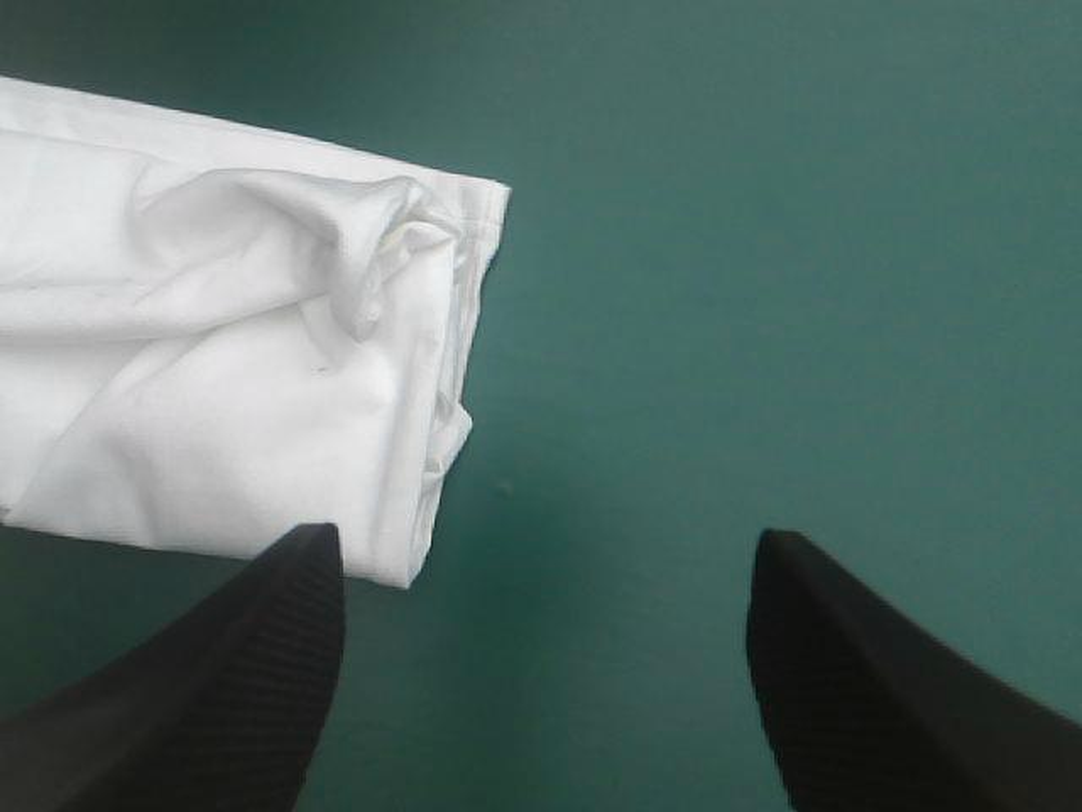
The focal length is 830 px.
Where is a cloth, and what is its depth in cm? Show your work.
Pixel: (239, 305)
Edge pixels: (185, 551), (255, 129)
Span in pixels = √((255 - 185)² + (551 - 129)²) = 428 px
Real span ≈ 14.9 cm
Depth = focal length · real span / span in pixels = 830 · 14.9 / 428 = 28.9 cm
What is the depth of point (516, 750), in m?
0.28
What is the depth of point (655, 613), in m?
0.29
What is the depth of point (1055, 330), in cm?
31.1
